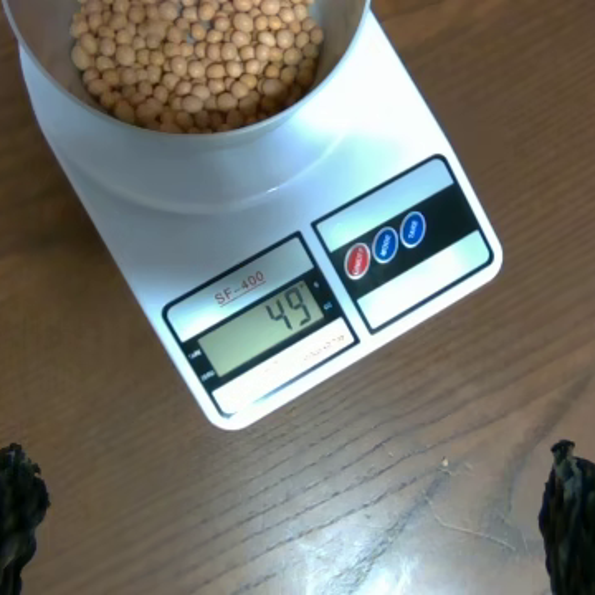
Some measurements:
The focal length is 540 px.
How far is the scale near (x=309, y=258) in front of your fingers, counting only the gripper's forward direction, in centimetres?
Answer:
approx. 14.4 cm
